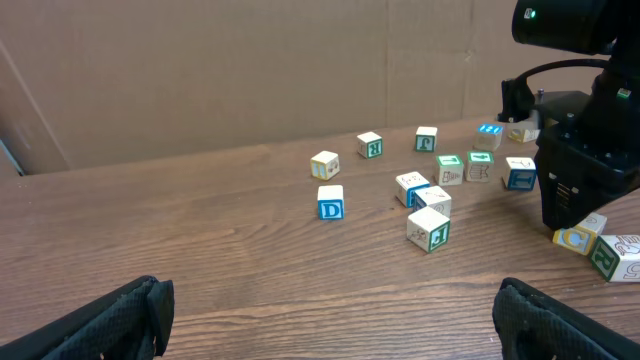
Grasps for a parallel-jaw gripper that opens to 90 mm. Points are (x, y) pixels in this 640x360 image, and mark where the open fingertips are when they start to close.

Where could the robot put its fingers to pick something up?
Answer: [[311, 208], [353, 207]]

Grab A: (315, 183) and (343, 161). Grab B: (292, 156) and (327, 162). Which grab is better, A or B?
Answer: A

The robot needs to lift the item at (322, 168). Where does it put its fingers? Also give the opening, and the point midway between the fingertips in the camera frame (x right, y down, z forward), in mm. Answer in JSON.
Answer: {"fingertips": [[305, 173], [346, 168]], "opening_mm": 61, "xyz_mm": [7, -15, 489]}

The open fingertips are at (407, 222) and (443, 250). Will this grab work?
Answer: Yes

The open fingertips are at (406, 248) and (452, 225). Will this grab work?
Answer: Yes

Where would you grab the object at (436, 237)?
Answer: [[401, 224], [454, 248]]

